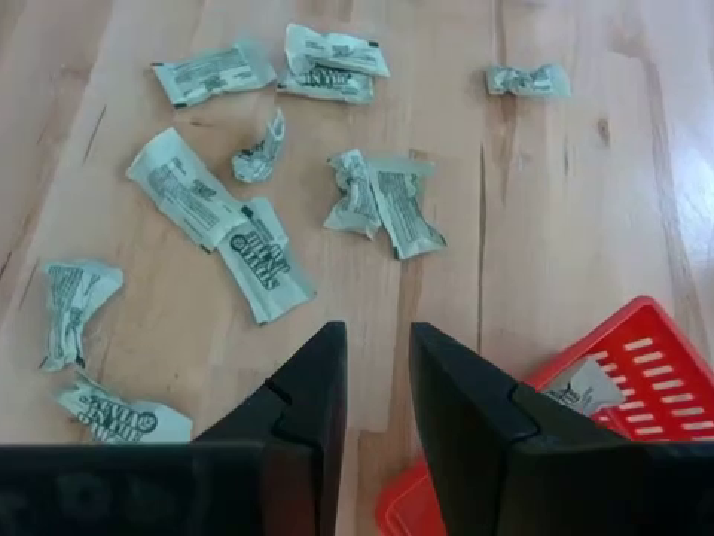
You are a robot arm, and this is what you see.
Operator: Swinging the camera left or right would put the packet at (234, 69) closer to the centre of view. Which is it?
Robot: left
Operator: If an object at the centre and the small red slotted plastic basket at (677, 408) were listed from left to right, would the small red slotted plastic basket at (677, 408) be listed before or after the centre object?
Robot: after
